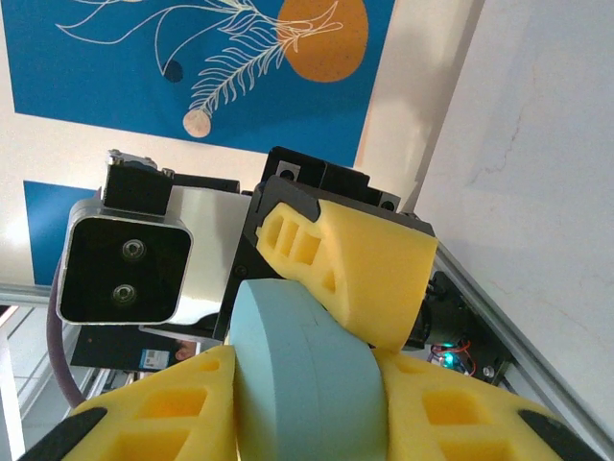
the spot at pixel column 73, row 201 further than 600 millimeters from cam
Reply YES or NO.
YES.
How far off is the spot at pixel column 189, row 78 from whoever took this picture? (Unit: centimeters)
Roughly 65.4 centimeters.
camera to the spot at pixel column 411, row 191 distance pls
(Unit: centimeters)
Roughly 79.2 centimeters.
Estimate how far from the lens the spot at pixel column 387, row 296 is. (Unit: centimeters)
Roughly 8.5 centimeters.
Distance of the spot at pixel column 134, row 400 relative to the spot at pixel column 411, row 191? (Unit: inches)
Roughly 30.6 inches.
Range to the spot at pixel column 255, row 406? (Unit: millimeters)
Roughly 72 millimeters.
